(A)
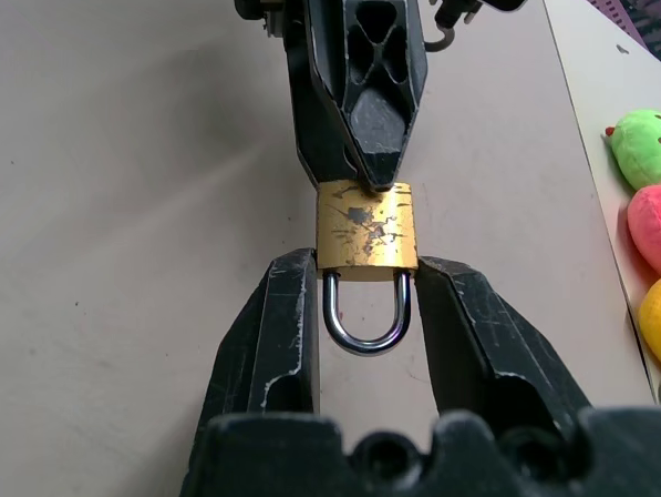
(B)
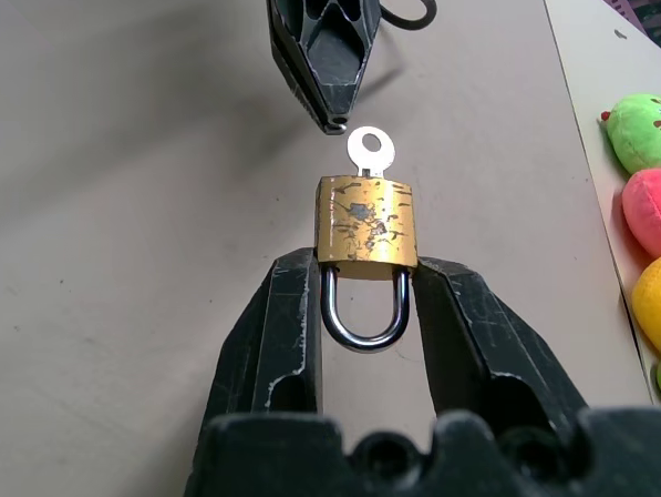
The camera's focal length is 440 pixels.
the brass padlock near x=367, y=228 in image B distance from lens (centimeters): 10.2
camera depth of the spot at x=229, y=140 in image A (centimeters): 17.6
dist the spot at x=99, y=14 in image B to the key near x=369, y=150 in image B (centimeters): 13.7
